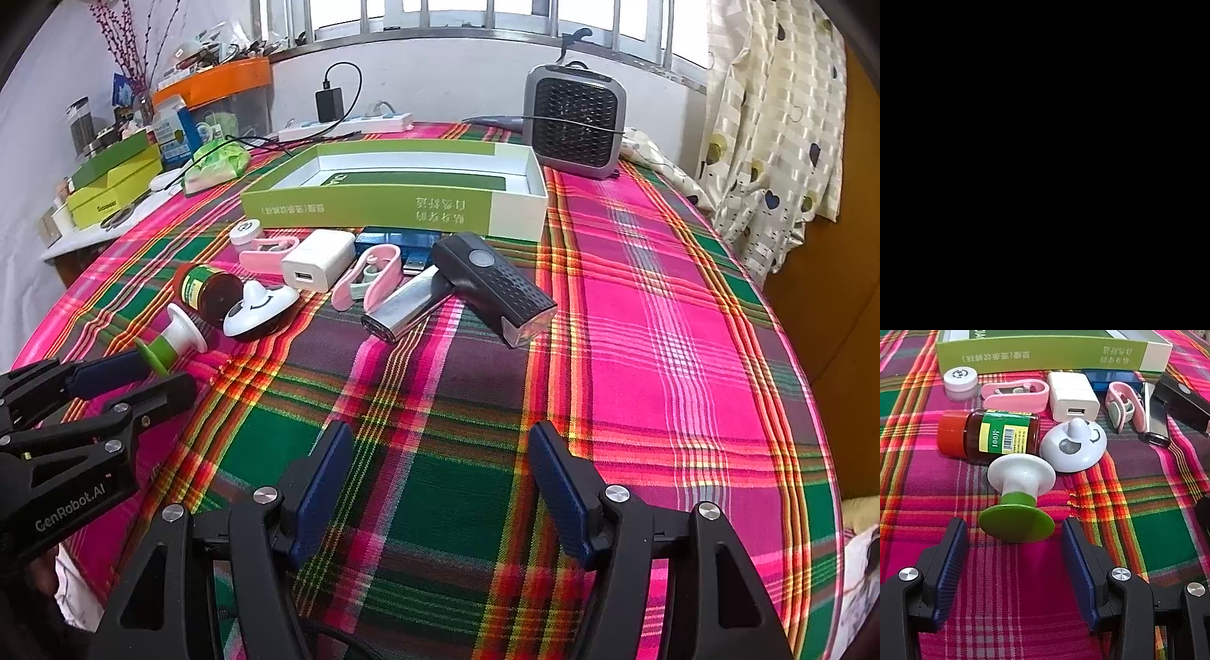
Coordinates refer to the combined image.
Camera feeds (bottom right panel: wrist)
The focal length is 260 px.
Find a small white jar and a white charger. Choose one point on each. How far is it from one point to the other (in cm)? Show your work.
Small white jar: at (962, 380), depth: about 18.8 cm
White charger: at (1073, 401), depth: about 17.1 cm
Difference in the image plane: about 8.3 cm
Depth difference = 18.8 - 17.1 = 1.7 cm
Straight-line distance = sqrt(difference in the image plane^2 + depth difference^2) = sqrt(8.3^2 + 1.7^2) = 8.5 cm
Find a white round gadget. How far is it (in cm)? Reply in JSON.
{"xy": [1073, 445], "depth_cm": 14.0}
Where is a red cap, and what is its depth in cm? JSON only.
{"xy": [952, 434], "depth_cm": 13.9}
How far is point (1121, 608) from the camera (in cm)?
6.3
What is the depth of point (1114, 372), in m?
0.210
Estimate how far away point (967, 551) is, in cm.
11.8
